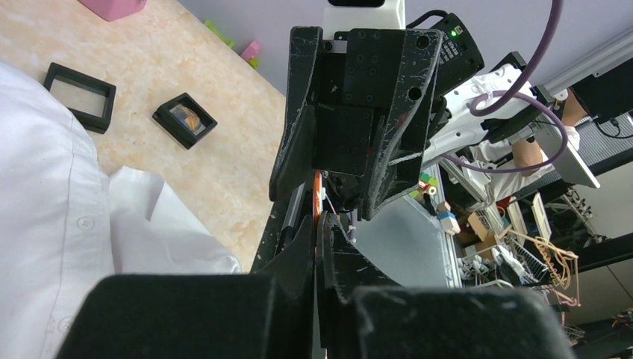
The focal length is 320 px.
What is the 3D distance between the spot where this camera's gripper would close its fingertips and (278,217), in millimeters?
429

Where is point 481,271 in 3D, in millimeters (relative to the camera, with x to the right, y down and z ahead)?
(1392, 795, 2788)

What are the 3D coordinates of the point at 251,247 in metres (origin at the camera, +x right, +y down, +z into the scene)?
(-0.105, 0.101, 0.478)

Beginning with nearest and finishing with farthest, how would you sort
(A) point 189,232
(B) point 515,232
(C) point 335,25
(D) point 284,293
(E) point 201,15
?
(D) point 284,293
(C) point 335,25
(A) point 189,232
(E) point 201,15
(B) point 515,232

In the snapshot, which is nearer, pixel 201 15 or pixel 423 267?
pixel 201 15

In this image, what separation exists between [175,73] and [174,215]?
0.27 meters

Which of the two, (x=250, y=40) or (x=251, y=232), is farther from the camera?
(x=250, y=40)

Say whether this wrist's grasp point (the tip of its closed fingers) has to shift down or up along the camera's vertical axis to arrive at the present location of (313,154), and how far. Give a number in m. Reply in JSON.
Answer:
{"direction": "up", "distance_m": 0.037}

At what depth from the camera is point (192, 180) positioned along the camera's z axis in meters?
0.46

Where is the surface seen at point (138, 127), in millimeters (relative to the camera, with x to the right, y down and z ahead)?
(-253, -71, 441)

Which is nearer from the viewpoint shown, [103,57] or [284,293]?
[284,293]

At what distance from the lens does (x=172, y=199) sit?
404 mm

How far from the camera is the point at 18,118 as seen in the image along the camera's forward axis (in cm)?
29.6

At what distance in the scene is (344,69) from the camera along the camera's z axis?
0.737ft

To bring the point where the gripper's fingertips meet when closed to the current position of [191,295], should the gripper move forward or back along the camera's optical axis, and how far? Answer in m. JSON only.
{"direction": "back", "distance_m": 0.117}

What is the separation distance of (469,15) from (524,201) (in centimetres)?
345.0

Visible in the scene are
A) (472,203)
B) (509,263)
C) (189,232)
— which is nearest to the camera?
(189,232)

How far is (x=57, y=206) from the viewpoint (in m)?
0.28

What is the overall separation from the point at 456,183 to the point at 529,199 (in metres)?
2.60

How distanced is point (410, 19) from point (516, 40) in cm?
23.0

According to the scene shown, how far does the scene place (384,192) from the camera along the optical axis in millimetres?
195

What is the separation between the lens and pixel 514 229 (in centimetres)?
332.9

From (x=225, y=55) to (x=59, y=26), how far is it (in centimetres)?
28.6

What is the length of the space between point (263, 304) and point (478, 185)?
1603 millimetres

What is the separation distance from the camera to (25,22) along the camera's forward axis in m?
0.40

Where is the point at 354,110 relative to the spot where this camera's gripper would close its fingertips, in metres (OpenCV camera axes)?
(0.023, -0.067, 0.074)

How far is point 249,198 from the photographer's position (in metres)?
0.52
